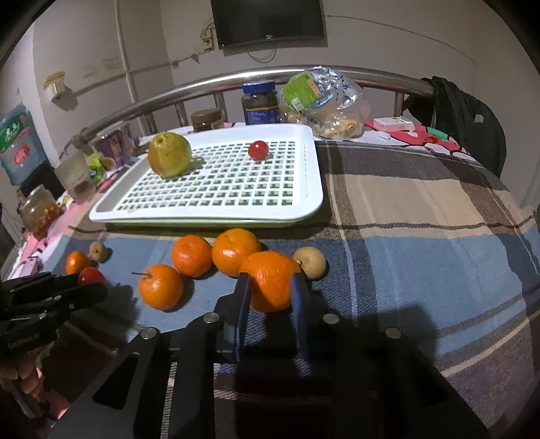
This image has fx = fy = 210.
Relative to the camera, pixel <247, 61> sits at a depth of 119 centimetres.
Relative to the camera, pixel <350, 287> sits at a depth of 15 centimetres.
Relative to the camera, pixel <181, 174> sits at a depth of 30 centimetres.
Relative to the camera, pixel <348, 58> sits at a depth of 105 centimetres.
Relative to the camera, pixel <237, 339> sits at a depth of 7 centimetres.
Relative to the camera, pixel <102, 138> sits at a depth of 35 centimetres.
